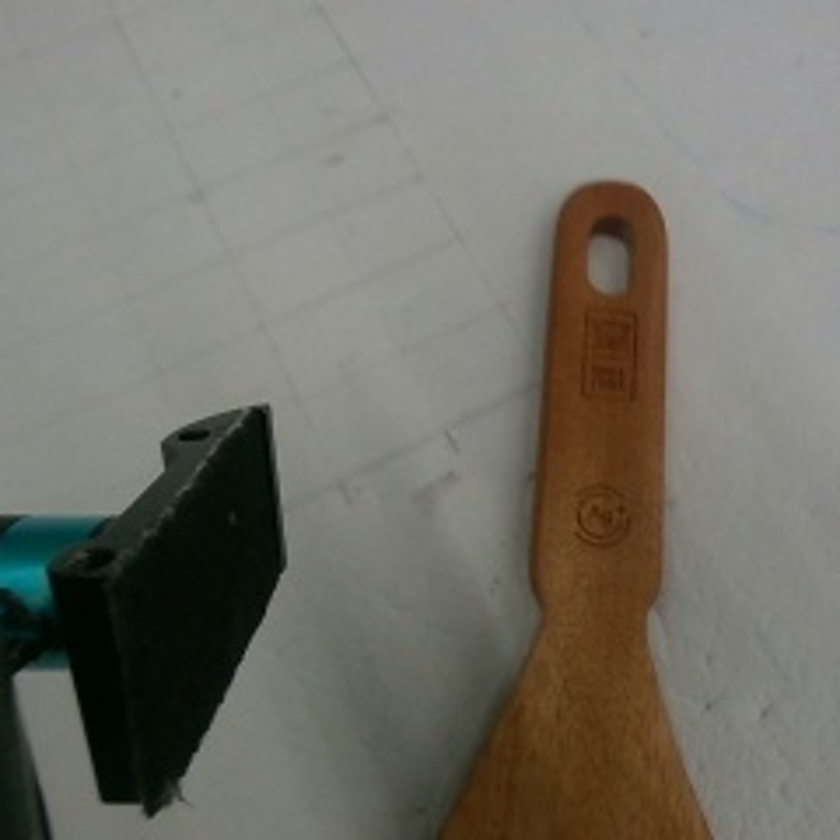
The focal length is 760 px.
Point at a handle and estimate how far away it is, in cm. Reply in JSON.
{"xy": [603, 425], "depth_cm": 14.8}
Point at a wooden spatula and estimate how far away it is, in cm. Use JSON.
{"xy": [575, 775], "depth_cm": 12.8}
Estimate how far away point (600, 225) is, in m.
0.169
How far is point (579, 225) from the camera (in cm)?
16.7
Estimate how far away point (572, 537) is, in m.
0.140
